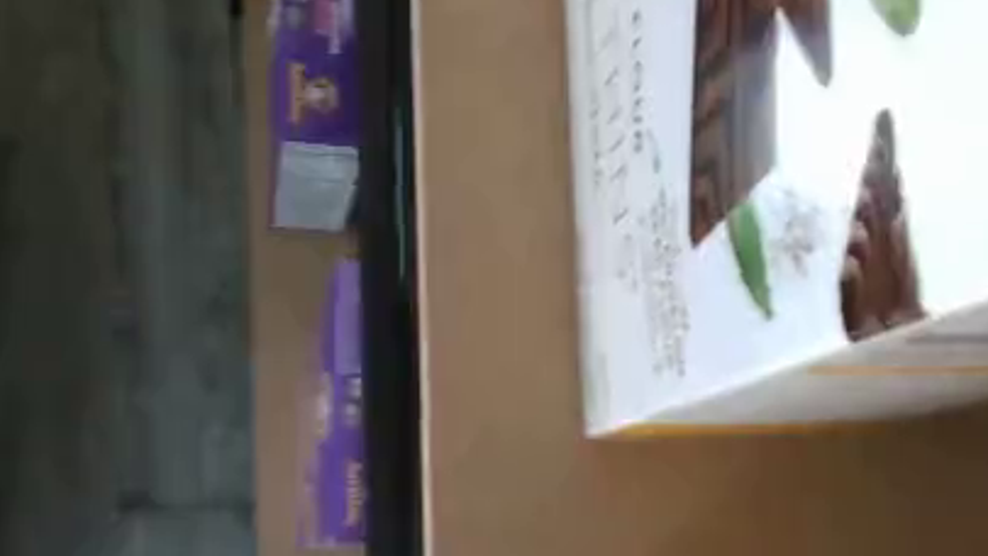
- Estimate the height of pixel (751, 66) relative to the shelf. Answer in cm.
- It's 9.5 cm up.
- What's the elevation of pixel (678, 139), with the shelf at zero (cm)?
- It's 6.6 cm up.
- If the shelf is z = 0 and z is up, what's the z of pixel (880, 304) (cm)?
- Its height is 12.1 cm.
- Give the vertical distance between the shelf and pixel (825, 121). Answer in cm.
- Its height is 11.3 cm.
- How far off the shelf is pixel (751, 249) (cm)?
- Its height is 8.9 cm.
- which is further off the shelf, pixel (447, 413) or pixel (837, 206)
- It's pixel (837, 206).
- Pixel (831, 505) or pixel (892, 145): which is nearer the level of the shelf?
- It's pixel (831, 505).
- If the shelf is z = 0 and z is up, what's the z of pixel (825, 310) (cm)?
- Its height is 10.8 cm.
